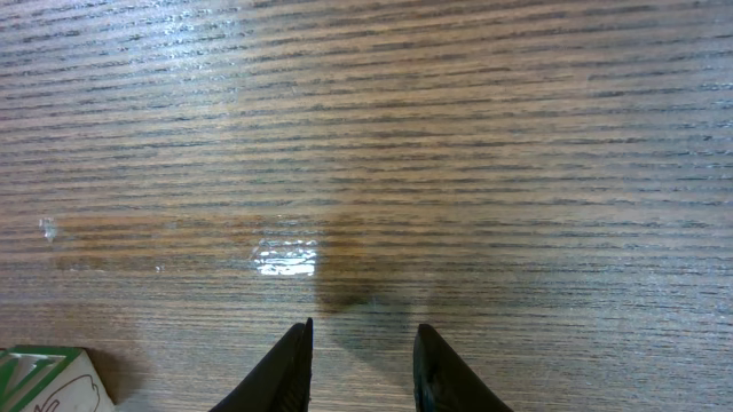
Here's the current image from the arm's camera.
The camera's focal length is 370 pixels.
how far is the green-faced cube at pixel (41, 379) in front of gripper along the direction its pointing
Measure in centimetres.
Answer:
0.8
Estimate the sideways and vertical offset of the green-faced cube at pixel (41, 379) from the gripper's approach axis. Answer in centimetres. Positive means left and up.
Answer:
[9.8, -2.4]
